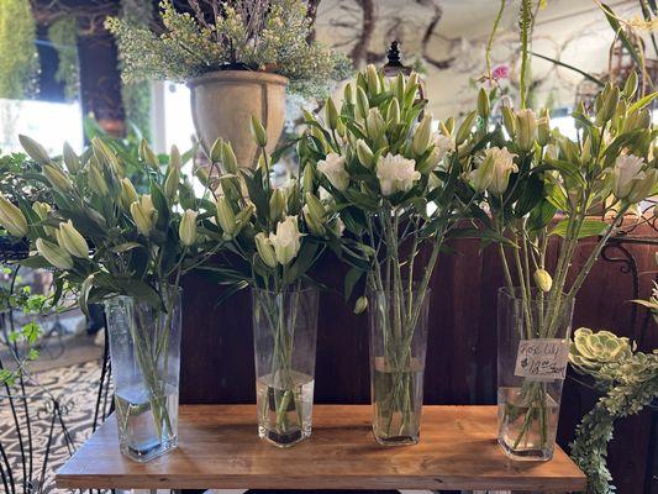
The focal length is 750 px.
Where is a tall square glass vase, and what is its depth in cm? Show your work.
Position in the image: (145, 374)
Edge pixels: (142, 301), (147, 461)
Apparent span = √((147 − 142)² + (461 − 301)²) = 160 px
Real span ≈ 29.5 cm
Distance = focal length × real span / apparent span = 750 × 29.5 / 160 = 138.3 cm
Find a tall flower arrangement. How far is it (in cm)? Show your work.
Position in the image: (389, 221)
Edge pixels: (370, 66), (408, 440)
Apparent span = √((408 − 370)² + (440 − 66)²) = 376 px
Real span ≈ 68.5 cm
Distance = focal length × real span / apparent span = 750 × 68.5 / 376 = 136.6 cm
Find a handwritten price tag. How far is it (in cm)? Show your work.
Position in the image: (542, 358)
Edge pixels: (516, 362), (568, 355)
Apparent span = √((568 − 516)² + (362 − 355)²) = 52 px
Real span ≈ 9.5 cm
Distance = focal length × real span / apparent span = 750 × 9.5 / 52 = 137.0 cm
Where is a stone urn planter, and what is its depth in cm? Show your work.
Position in the image: (237, 109)
Edge pixels: (191, 106), (284, 111)
Apparent span = √((284 − 191)² + (111 − 106)²) = 93 px
Real span ≈ 20.8 cm
Distance = focal length × real span / apparent span = 750 × 20.8 / 93 = 167.7 cm
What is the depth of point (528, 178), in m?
1.34
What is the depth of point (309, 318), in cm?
143.8
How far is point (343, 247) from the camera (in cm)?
138.7
